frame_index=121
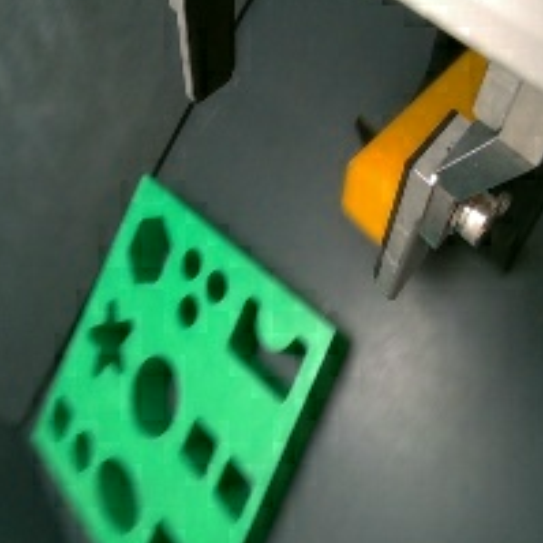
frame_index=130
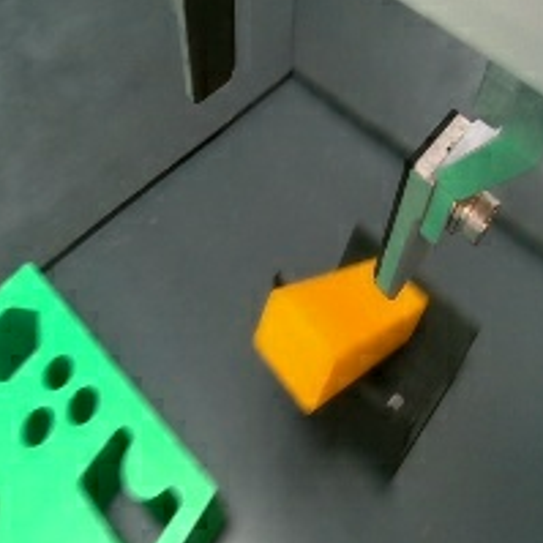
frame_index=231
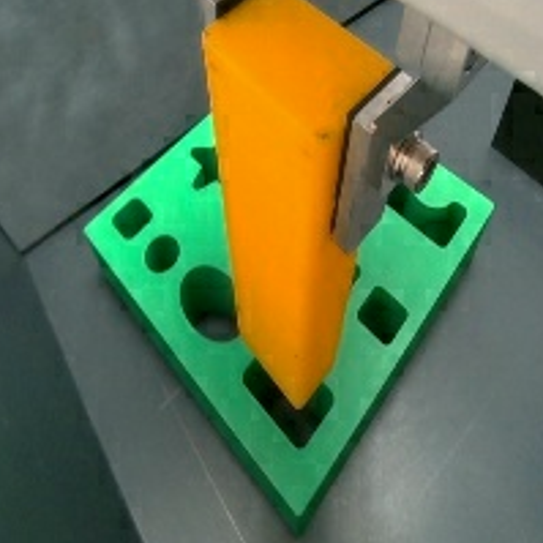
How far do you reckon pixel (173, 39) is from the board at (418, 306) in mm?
312 mm.
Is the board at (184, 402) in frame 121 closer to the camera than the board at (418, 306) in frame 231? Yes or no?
No.
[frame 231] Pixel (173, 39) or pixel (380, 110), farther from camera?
Pixel (173, 39).
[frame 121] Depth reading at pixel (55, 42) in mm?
419 mm.
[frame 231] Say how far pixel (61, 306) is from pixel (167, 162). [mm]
130 mm.
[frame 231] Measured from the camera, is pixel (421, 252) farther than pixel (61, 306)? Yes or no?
No.
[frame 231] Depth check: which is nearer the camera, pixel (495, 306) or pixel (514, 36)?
Pixel (514, 36).
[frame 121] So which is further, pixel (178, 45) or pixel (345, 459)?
Pixel (178, 45).
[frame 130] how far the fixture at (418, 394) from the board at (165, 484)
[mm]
197 mm.
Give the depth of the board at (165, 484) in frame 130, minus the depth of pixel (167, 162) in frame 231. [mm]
-89 mm.
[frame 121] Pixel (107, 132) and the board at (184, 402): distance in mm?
238 mm.
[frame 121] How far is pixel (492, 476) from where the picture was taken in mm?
306 mm.
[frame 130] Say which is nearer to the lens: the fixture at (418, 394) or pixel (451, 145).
Pixel (451, 145).
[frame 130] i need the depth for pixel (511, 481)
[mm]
314 mm.
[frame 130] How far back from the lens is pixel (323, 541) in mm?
301 mm.
